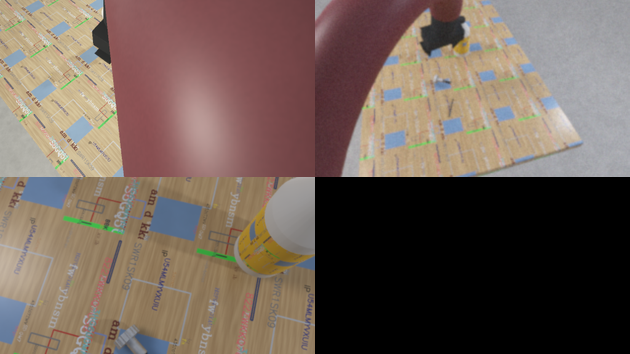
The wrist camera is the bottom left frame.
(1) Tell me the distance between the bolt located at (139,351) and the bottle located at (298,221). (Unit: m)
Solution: About 0.180 m
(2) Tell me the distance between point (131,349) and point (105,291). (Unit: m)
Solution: About 0.072 m
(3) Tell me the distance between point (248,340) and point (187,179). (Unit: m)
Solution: About 0.203 m
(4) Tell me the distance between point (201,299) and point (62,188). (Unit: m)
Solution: About 0.216 m
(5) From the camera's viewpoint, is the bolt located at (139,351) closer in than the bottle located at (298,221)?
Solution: No
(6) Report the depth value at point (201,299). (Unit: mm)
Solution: About 291 mm
